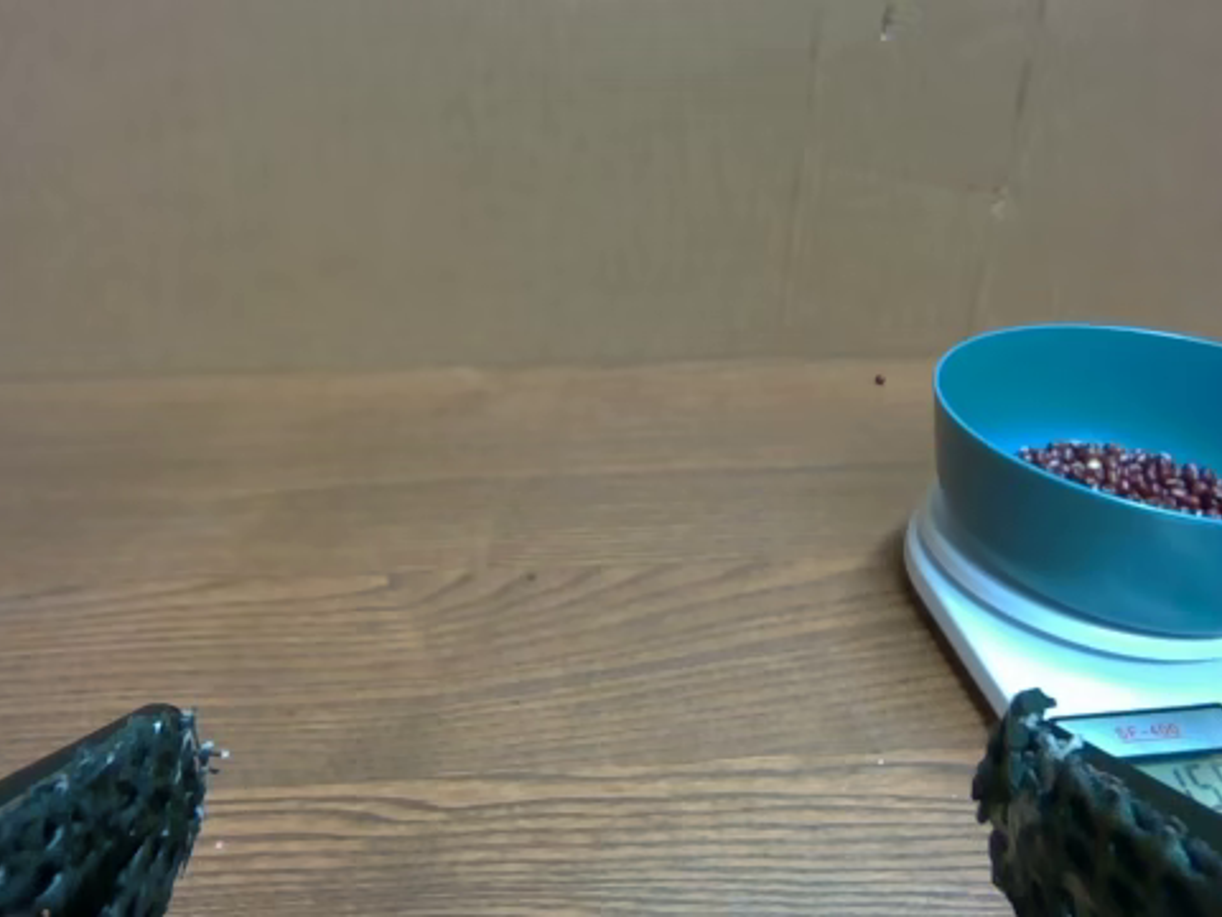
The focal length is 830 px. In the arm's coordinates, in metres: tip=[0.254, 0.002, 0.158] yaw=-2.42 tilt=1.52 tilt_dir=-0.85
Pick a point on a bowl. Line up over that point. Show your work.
Bowl: at (1164, 551)
Going straight down, the gripper lands: below the picture
Error right in the picture ≈ 0.184 m
Error up in the picture ≈ 0.151 m
Picture right, in the arm's axes = (cos(yaw), sin(yaw)) = (cos(-2.42), sin(-2.42)) = (-0.751, -0.661)
Picture up, in the arm's axes = (-sin(yaw), cos(yaw)) = (0.661, -0.751)
Move = error right × picture right + error up × picture up = 0.184 × (-0.751, -0.661) + 0.151 × (0.661, -0.751) = (-0.038, -0.235) m
Goal = tip + move = (0.254, 0.002) + (-0.038, -0.235) = (0.216, -0.233) m
Length of the move = √((-0.038)² + (-0.235)²) = 0.238 m
Lined up before moving (within 0.02 m)? 0.238 ≥ 0.02, so no
